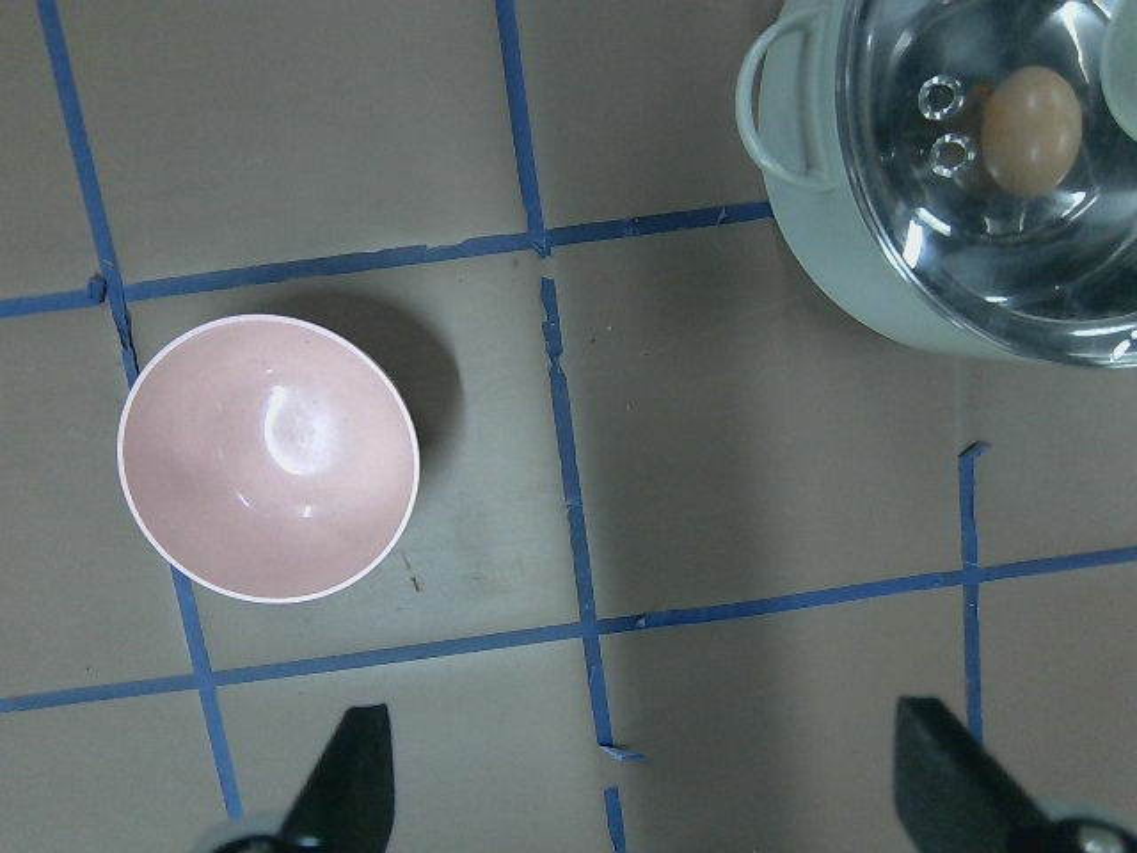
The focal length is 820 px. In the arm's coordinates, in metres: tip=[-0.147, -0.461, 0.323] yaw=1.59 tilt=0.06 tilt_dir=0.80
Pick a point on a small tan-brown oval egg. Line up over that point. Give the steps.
Small tan-brown oval egg: at (1033, 114)
Spot straight below the gripper: (575, 441)
Gap right in the picture ≈ 0.214 m
Gap up in the picture ≈ 0.164 m
Picture right, in the arm's axes = (cos(yaw), sin(yaw)) = (cos(1.59), sin(1.59)) = (-0.019, 1.000)
Picture up, in the arm's axes = (-sin(yaw), cos(yaw)) = (-1.000, -0.019)
Move = gap right * picture right + gap up * picture up = 0.214 * (-0.019, 1.000) + 0.164 * (-1.000, -0.019) = (-0.168, 0.211) m
New position = tip + move = (-0.147, -0.461) + (-0.168, 0.211) = (-0.315, -0.250) m
Length of the move = sqrt((-0.168)^2 + 0.211^2) = 0.270 m
Lined up to begin with (within 0.02 m)? 0.270 >= 0.02, so no
